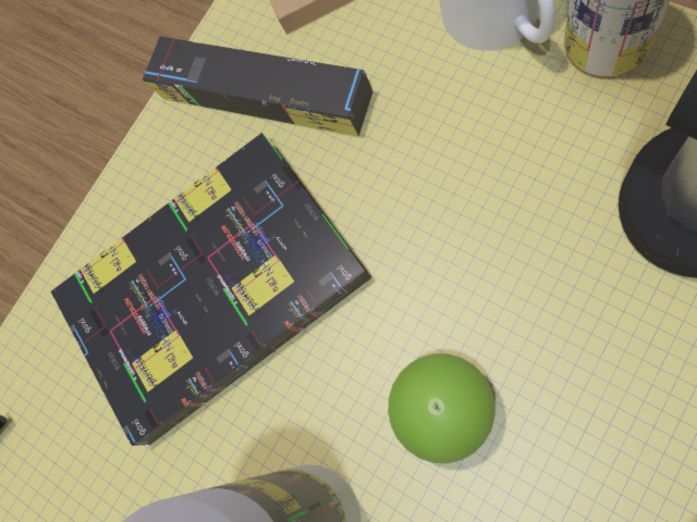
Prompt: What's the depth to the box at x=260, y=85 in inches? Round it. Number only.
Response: 19

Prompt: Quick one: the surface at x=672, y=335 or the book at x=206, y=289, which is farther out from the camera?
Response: book at x=206, y=289

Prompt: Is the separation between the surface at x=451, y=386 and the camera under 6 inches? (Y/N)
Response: N

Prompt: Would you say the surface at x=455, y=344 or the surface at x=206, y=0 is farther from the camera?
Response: surface at x=206, y=0

